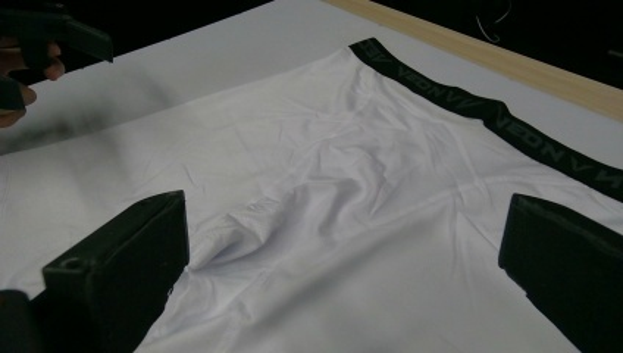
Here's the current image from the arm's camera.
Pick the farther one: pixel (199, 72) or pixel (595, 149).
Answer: pixel (199, 72)
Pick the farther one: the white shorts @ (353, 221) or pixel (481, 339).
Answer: the white shorts @ (353, 221)
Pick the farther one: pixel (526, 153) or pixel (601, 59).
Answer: pixel (601, 59)
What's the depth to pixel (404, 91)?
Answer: 34.4 cm
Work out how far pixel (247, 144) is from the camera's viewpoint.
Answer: 31.2 cm
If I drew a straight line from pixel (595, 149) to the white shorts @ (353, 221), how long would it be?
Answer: 22.4 cm
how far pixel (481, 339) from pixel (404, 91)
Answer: 24.5 cm
